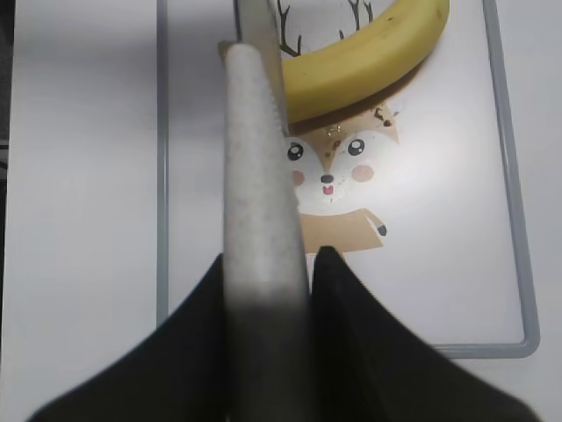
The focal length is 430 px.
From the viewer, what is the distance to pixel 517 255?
249 millimetres

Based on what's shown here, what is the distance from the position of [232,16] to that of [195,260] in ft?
0.56

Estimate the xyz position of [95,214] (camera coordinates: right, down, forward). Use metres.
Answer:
(-0.132, 0.015, 0.306)

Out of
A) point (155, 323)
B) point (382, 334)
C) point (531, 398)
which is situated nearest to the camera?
point (382, 334)

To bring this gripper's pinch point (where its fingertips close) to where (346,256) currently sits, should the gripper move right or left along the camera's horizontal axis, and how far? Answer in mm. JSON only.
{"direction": "right", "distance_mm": 41}

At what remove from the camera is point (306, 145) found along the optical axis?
0.28 m

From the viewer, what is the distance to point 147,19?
1.047ft

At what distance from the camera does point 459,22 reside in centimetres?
27.6

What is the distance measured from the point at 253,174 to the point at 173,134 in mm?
208

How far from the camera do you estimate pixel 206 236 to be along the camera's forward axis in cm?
28.5

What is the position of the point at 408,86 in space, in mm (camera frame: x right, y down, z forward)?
(80, -68, 275)

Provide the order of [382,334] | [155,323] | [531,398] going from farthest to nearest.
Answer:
[155,323]
[531,398]
[382,334]

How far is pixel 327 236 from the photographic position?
0.27 metres

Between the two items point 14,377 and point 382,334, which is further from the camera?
point 14,377

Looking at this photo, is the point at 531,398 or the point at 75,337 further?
the point at 75,337

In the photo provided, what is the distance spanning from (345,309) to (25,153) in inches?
12.53

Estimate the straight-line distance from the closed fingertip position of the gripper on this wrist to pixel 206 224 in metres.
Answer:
0.17

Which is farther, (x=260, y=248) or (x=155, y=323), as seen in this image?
(x=155, y=323)

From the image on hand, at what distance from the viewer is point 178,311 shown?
0.286ft

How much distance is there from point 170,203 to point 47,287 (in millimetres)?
107

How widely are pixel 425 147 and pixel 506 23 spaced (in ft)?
0.30

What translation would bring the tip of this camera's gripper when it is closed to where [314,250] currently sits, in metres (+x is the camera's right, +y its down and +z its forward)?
(0.022, 0.010, 0.150)

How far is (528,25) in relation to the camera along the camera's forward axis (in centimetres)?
26.8

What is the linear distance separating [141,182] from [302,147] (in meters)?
0.12

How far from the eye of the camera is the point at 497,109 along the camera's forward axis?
263mm

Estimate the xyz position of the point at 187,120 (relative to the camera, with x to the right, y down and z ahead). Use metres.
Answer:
(-0.066, -0.051, 0.299)

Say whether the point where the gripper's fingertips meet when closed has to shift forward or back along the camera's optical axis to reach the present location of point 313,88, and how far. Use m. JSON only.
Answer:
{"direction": "forward", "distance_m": 0.133}
